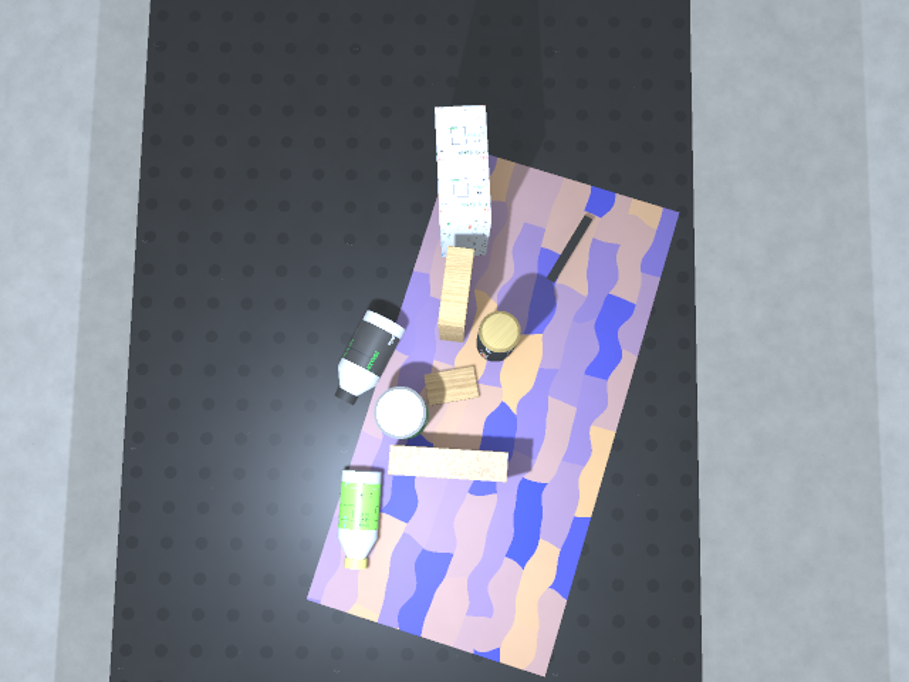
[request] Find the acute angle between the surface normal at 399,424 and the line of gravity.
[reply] ~0 deg
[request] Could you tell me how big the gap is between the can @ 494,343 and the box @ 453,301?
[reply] ~2 cm
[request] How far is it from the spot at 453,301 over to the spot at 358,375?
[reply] ~18 cm
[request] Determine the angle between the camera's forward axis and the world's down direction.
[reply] ~7 deg
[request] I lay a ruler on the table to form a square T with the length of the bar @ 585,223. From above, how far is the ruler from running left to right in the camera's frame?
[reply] ~31 deg
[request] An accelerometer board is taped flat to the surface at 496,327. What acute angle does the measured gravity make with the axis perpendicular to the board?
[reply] ~0 deg
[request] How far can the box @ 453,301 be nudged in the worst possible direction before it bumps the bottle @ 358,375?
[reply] ~5 cm
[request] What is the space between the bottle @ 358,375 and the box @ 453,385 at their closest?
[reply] ~5 cm
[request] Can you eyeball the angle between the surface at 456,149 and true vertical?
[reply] ~90 deg
